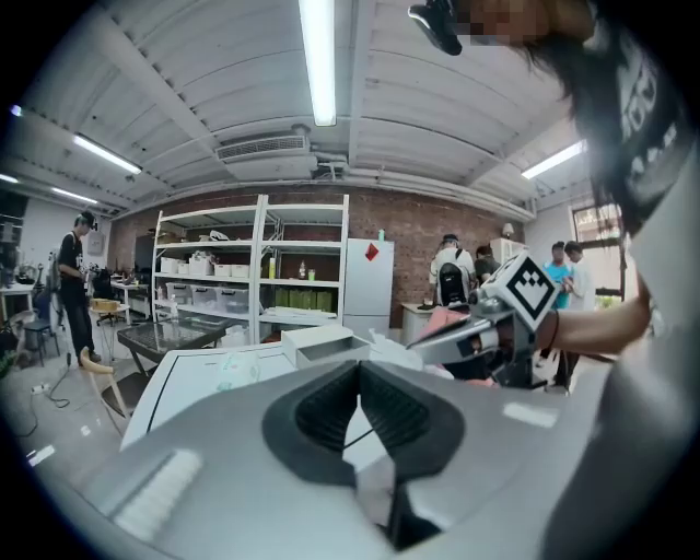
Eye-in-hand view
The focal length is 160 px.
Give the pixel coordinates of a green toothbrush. I can't spot any green toothbrush.
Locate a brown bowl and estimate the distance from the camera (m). I don't see a brown bowl.
Let me check the distance from pixel (416, 236) to pixel (219, 275). ~2.87 meters
